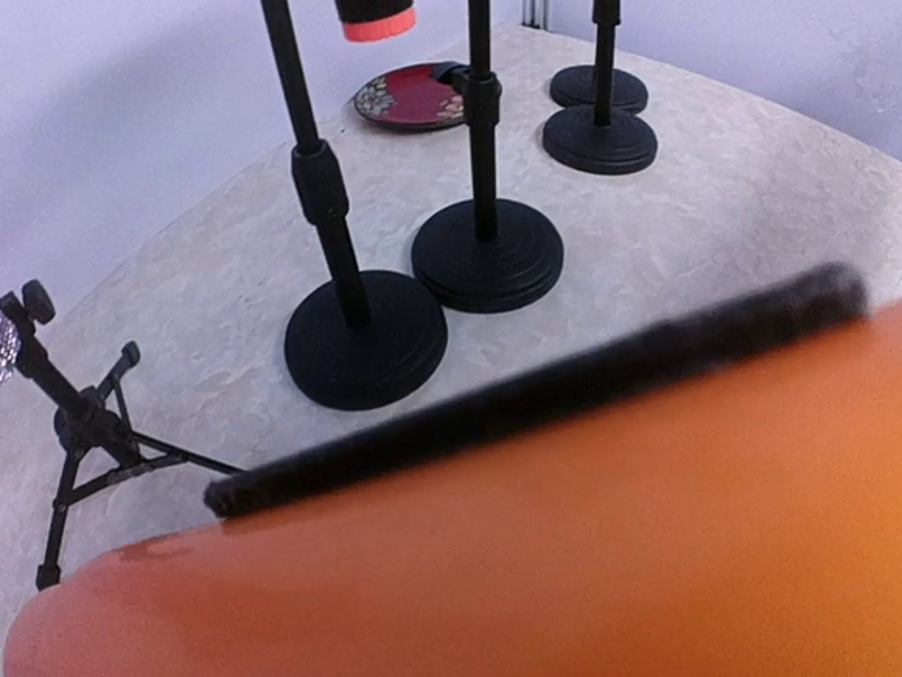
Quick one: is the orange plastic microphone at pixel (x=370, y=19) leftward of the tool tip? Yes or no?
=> Yes
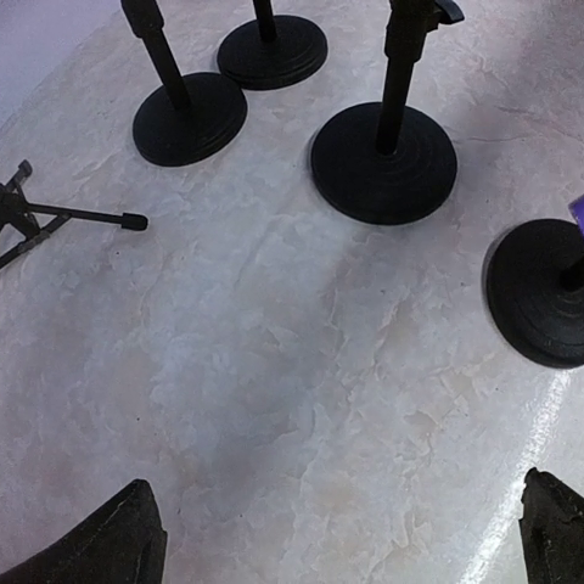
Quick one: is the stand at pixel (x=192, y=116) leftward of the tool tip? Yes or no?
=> Yes
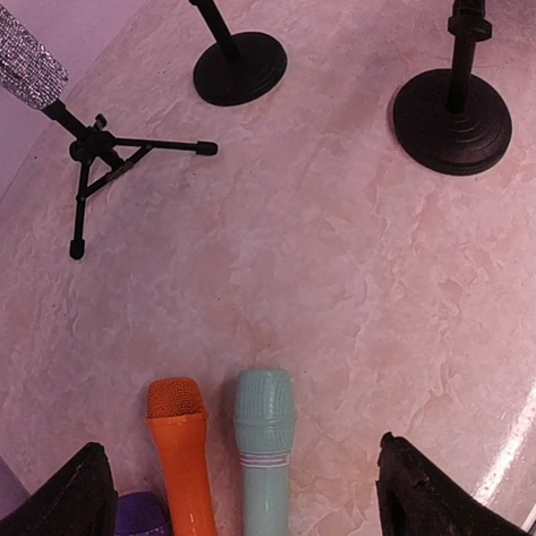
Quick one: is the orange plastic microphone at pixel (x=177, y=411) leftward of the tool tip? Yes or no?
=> Yes
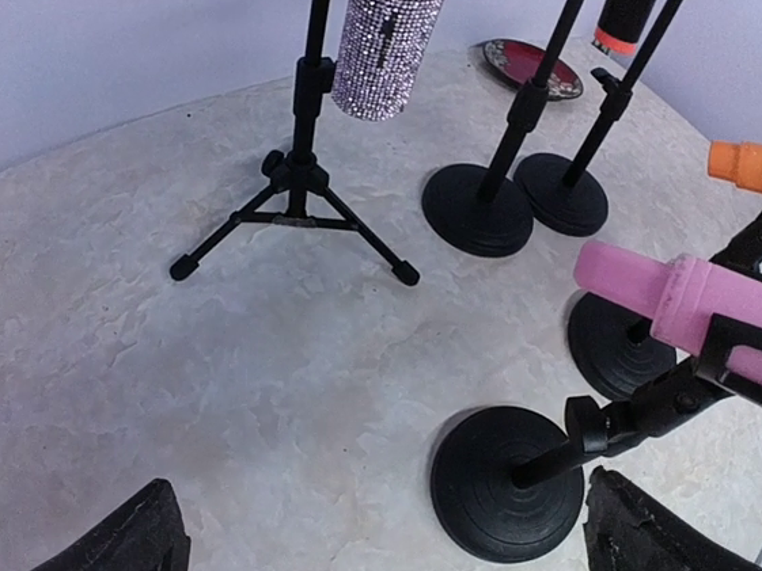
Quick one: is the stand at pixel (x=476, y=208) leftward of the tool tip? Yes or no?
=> No
